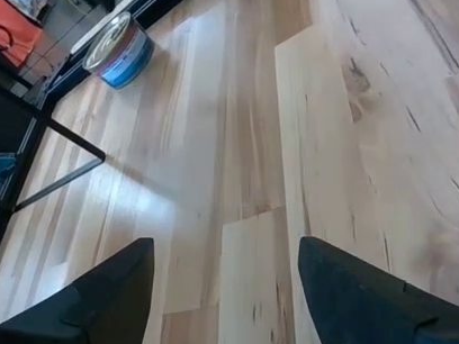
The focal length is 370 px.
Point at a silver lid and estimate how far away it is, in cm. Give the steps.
Pixel: (109, 36)
Edge pixels: (86, 69), (126, 12)
Apparent size = sqrt((126 - 86)^2 + (69 - 12)^2) = 70 px
Real size: about 8.4 cm
Depth = focal length * real size / apparent size = 370 * 8.4 / 70 = 44.4 cm
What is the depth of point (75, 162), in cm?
43.8
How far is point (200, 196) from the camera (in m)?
0.255
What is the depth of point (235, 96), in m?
0.286
